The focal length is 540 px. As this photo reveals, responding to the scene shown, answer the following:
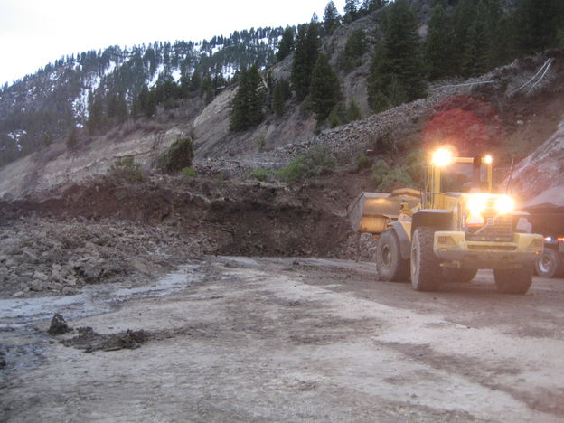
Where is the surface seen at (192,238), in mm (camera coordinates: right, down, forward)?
(-3231, 957, 19216)

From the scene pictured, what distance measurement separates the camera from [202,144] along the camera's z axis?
6155cm

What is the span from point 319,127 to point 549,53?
20.8 metres

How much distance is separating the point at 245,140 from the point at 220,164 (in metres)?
26.5

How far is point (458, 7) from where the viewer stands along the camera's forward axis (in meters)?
65.1

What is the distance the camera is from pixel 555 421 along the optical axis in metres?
3.63

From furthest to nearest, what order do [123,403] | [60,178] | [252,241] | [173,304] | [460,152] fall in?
[60,178] → [460,152] → [252,241] → [173,304] → [123,403]

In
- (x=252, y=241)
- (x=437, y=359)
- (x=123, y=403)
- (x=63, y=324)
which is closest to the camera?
(x=123, y=403)

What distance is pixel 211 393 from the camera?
14.0 feet

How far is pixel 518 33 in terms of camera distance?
1600 inches

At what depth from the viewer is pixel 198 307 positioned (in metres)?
8.30

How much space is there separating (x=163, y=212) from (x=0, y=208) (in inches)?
314

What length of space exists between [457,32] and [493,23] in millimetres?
4015

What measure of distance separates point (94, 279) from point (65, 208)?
11.5 meters

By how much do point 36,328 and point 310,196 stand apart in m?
16.8

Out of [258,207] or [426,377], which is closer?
[426,377]

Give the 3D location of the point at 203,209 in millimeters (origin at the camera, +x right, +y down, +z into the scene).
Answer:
(-3044, -89, 20826)

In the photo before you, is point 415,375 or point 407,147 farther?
point 407,147

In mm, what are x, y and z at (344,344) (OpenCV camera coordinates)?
(680, 1442, 5790)

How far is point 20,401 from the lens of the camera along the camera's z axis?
165 inches

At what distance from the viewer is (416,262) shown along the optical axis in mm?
9463

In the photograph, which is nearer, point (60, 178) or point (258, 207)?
point (258, 207)

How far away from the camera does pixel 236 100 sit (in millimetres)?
60433
